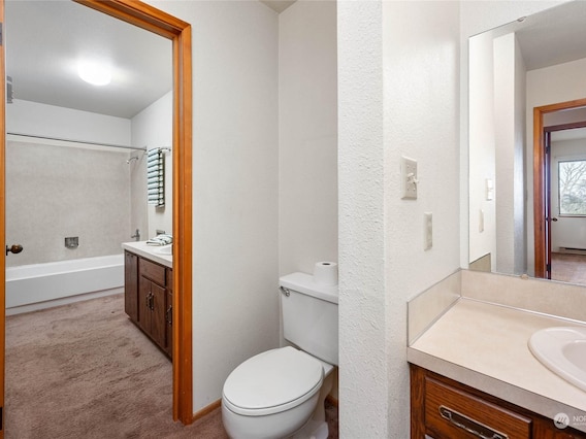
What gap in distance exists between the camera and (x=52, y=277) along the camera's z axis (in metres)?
3.30

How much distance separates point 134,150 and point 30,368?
2.95m

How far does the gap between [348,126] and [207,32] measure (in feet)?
4.17

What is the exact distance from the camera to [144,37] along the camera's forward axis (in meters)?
2.22

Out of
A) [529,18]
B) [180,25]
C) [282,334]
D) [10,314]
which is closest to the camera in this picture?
[529,18]

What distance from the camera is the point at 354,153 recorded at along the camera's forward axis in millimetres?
739

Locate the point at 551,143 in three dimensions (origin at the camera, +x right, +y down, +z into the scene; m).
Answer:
(1.02, -0.30, 1.10)

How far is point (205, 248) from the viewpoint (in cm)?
157

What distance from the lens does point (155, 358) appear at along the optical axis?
225 cm

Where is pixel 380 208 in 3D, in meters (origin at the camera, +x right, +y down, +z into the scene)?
(0.21, -0.03, 0.69)

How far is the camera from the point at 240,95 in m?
1.71

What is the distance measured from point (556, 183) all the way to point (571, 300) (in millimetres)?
444

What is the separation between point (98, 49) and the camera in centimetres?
239

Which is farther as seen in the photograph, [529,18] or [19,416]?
[19,416]

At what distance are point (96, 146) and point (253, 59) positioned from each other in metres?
3.37

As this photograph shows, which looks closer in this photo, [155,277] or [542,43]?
[542,43]

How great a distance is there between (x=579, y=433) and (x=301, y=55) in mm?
1966

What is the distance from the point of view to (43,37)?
2.21 m

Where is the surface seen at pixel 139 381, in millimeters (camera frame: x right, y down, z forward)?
(-1026, 1094, 1945)

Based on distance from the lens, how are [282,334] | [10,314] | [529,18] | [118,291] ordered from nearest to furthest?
[529,18], [282,334], [10,314], [118,291]

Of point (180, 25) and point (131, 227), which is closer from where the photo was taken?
point (180, 25)

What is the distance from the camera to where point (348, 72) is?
750mm

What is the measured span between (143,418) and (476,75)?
2362mm
